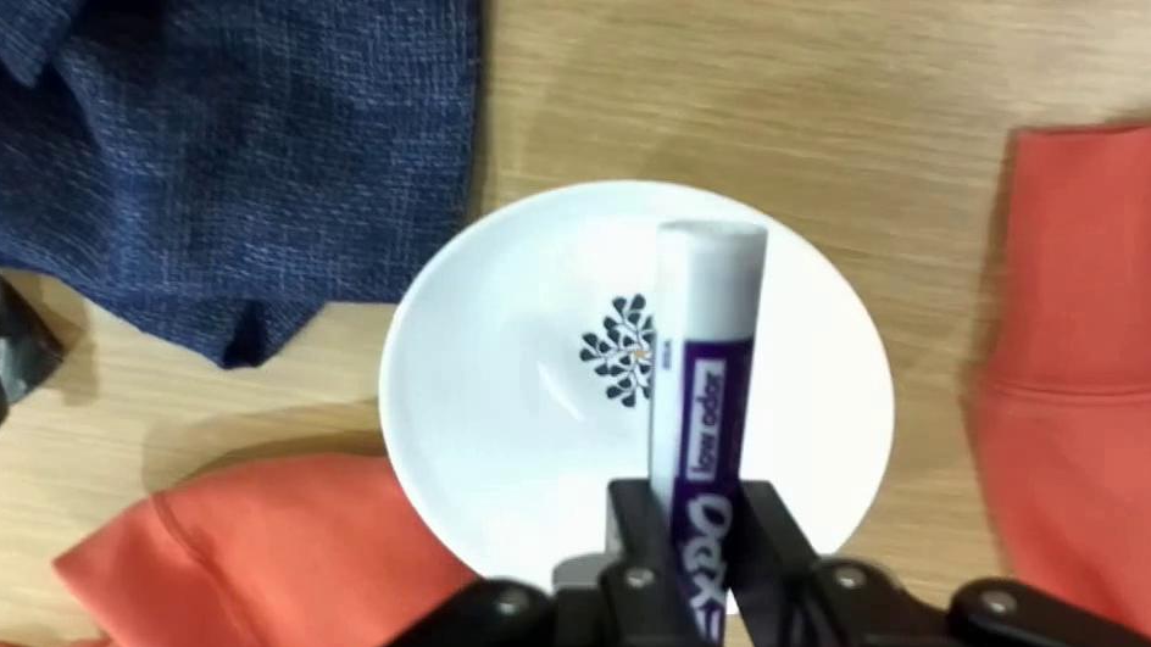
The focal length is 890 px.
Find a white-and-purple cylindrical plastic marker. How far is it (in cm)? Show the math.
Position in the image: (706, 251)
Endpoints: (649, 424), (743, 433)
Span in the image = sqrt((743 - 649)**2 + (433 - 424)**2) = 94 px
Physical span ~ 1.6 cm
Depth = focal length * physical span / span in the image = 890 * 1.6 / 94 = 15.1 cm
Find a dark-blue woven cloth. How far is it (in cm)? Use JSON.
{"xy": [192, 154], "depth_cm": 28.0}
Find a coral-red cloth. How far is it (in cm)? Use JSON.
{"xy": [1139, 388], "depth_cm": 26.4}
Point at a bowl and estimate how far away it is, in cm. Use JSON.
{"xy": [522, 330], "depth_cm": 30.6}
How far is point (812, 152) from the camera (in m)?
0.28
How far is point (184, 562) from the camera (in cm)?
35.6
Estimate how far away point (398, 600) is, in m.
0.34
